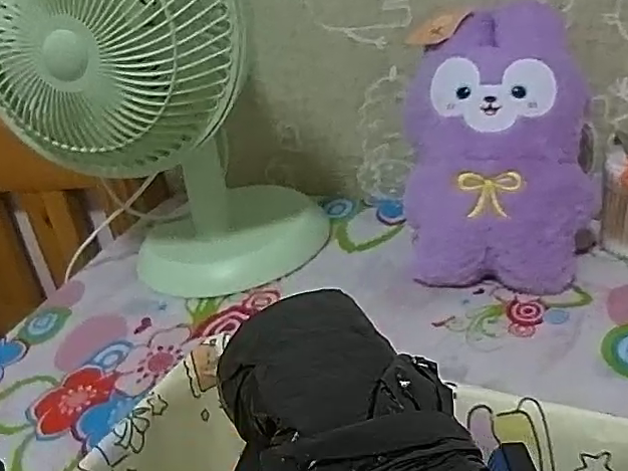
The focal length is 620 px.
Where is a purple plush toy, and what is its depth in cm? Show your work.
Location: (498, 102)
Edge pixels: (414, 147), (579, 147)
Size in the image = 579 - 414 = 165 px
True size ≈ 11.7 cm
Depth = focal length * true size / size in the image = 620 * 11.7 / 165 = 44.0 cm
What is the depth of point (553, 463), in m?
0.201
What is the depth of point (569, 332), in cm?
38.5
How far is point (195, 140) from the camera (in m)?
0.390
